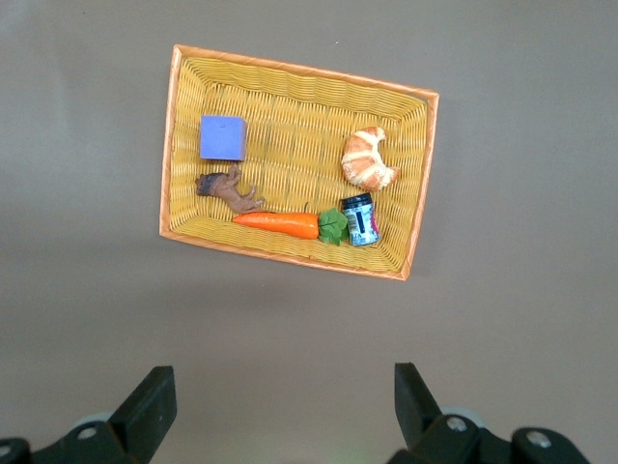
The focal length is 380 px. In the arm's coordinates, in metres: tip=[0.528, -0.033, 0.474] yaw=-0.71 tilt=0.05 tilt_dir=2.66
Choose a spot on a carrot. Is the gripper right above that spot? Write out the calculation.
Carrot: pixel (299, 224)
Going straight down, the gripper lands at: (314, 236)
Gap right in the picture ≈ -0.022 m
Gap up in the picture ≈ 0.019 m
Picture right, in the arm's axes = (cos(yaw), sin(yaw)) = (cos(-0.71), sin(-0.71)) = (0.758, -0.652)
Picture up, in the arm's axes = (-sin(yaw), cos(yaw)) = (0.652, 0.758)
Move = gap right × picture right + gap up × picture up = -0.022 × (0.758, -0.652) + 0.019 × (0.652, 0.758) = (-0.004, 0.029) m
Goal = tip + move = (0.528, -0.033) + (-0.004, 0.029) = (0.524, -0.004) m
Distance to move = √((-0.004)² + 0.029²) = 0.029 m
Lined up (within 0.02 m)? 0.029 ≥ 0.02, so no
